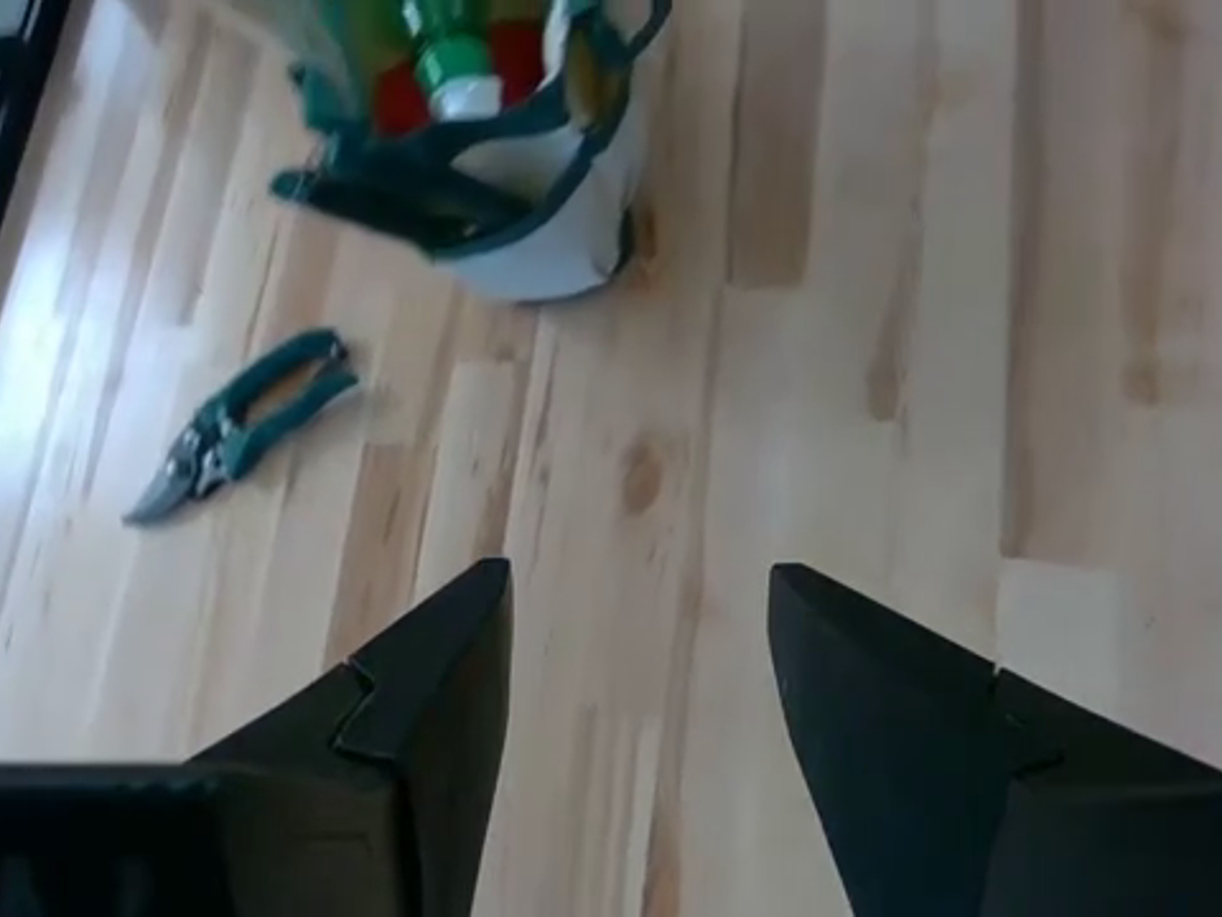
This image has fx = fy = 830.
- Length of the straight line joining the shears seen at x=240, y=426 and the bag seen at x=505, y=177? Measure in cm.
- ~22.6 cm
